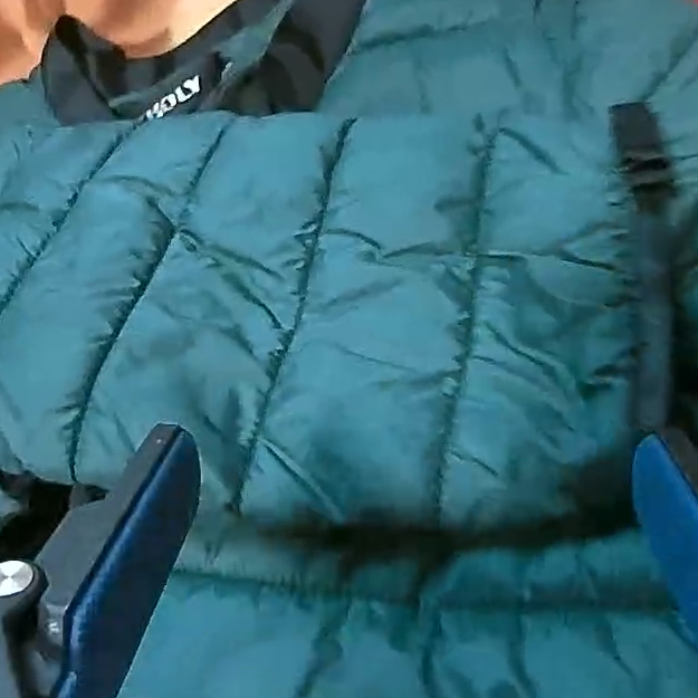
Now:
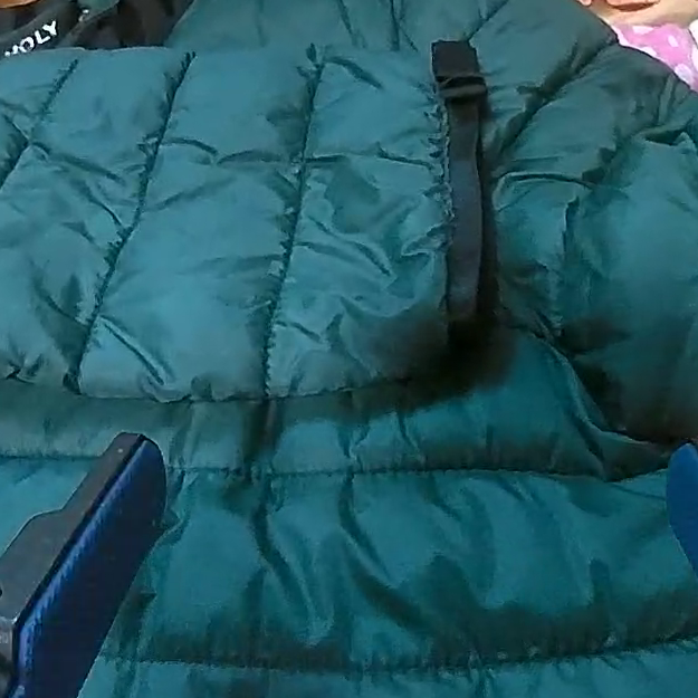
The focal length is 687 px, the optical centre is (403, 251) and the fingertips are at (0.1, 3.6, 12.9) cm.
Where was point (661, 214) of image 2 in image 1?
out of view
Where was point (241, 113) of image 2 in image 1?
[407, 200]
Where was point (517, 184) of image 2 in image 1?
out of view
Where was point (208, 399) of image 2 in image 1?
[377, 529]
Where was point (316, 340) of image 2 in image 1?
[495, 476]
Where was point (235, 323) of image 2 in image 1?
[406, 450]
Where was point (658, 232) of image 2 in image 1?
out of view
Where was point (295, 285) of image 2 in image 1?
[471, 409]
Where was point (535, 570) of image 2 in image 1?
out of view
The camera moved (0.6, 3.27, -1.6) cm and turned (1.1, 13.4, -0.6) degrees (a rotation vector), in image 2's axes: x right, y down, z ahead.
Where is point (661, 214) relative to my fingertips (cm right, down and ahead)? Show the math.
Same point in image 1: out of view, so can't triangulate
Estimated depth ~ 17.3 cm
Right of the camera ~ 6.8 cm
Down from the camera ~ -1.0 cm
From the fingertips = (right, down, depth) - fingertips = (6.8, -1.0, 17.3) - (0.1, 3.6, 12.9) = (6.7, -4.6, 4.4) cm
If I closed now, would that point be between the fingertips? no
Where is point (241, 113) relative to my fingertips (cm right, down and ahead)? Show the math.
Same point in image 1: (407, 200)
Lens distortion: small
Corrected for the turn = (407, 200) rotated by (-1.1, -13.4, 0.6) degrees = (244, 211)
Parallax in y = 211 - 113 = 98 px
Pixels from centre = 211 - 251 = -40 px
Depth = (focal length * move down - pixels from centre * move ahead) / parallax = (687 * 3.27 - (-40) * (-1.6)) / 98 = (2246.49 - 64) / 98 = 2182.49 / 98 = 22.3 cm
Right of the camera ~ -5.4 cm
Down from the camera ~ -4.7 cm
From the fingertips = (right, down, depth) - fingertips = (-5.4, -4.7, 22.3) - (0.1, 3.6, 12.9) = (-5.5, -8.3, 9.4) cm
If I closed now, would that point be between the fingertips? no
